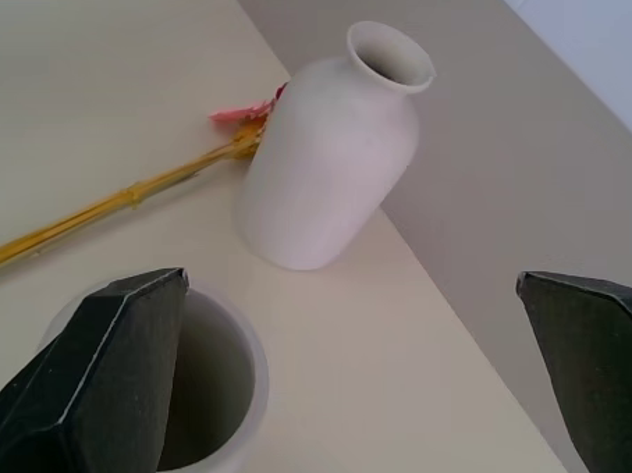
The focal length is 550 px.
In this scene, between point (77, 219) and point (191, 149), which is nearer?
point (77, 219)

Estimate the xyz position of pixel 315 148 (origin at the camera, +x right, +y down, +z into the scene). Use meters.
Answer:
(0.000, -0.046, 0.284)

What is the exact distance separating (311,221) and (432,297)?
5.35 inches

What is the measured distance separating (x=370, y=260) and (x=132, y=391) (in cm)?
33.3

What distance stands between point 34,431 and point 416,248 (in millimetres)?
391

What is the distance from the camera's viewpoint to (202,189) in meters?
0.370

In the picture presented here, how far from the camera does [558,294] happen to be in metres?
0.090

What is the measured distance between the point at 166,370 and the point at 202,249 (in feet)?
0.841

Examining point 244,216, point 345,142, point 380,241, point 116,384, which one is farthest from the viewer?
point 380,241

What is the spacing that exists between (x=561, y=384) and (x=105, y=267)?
0.269 m

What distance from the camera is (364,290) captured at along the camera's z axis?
382 millimetres

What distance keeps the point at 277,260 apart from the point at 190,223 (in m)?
0.061

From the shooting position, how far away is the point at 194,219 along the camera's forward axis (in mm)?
353

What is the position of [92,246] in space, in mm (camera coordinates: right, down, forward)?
(-128, 6, 312)

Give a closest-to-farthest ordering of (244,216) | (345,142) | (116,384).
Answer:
(116,384), (345,142), (244,216)

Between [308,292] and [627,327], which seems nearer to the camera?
[627,327]

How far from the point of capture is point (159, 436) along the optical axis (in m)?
0.085

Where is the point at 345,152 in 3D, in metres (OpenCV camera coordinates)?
(0.016, -0.043, 0.283)

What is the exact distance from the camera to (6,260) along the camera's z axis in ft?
0.912

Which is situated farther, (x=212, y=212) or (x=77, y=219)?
(x=212, y=212)

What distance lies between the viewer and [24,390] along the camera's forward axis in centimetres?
6.2

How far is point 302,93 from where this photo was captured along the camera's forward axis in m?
0.284

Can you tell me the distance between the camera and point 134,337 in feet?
0.246
